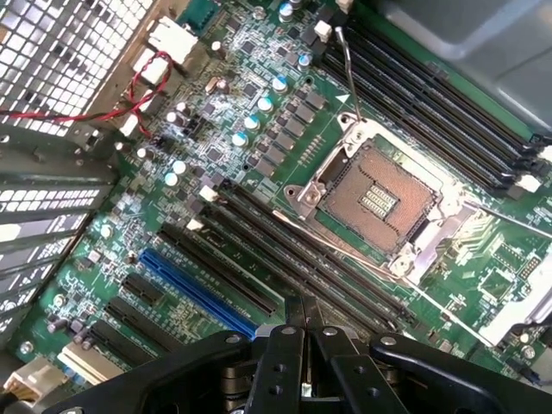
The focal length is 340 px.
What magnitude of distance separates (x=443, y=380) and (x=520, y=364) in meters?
0.173

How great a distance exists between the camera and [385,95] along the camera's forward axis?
0.684 feet

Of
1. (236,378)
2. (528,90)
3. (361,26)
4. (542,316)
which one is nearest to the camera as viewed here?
(236,378)

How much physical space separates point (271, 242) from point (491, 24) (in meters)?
0.163

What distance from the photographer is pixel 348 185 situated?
0.211m

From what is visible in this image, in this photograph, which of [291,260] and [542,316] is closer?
[542,316]

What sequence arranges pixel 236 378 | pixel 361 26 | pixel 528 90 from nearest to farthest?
pixel 236 378 → pixel 528 90 → pixel 361 26

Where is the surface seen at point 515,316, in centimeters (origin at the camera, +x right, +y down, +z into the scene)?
(11.2, 4.9, 15.6)

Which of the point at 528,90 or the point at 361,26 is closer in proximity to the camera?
the point at 528,90

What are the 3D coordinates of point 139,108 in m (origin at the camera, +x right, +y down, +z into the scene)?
(-0.081, -0.061, 0.202)

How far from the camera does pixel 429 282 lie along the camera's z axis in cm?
21.4

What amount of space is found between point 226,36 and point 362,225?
146mm

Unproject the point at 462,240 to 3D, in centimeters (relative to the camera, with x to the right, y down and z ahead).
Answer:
(11.8, 1.8, 21.2)

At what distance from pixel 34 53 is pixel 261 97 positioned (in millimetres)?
118

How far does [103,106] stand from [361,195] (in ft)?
0.527

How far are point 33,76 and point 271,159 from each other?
12.5 centimetres

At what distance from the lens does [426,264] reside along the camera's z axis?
20.0cm

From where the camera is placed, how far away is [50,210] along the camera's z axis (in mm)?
176

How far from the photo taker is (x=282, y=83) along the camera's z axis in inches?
8.01

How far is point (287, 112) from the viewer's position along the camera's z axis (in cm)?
21.2

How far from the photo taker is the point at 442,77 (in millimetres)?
204

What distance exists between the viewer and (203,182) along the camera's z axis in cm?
21.4
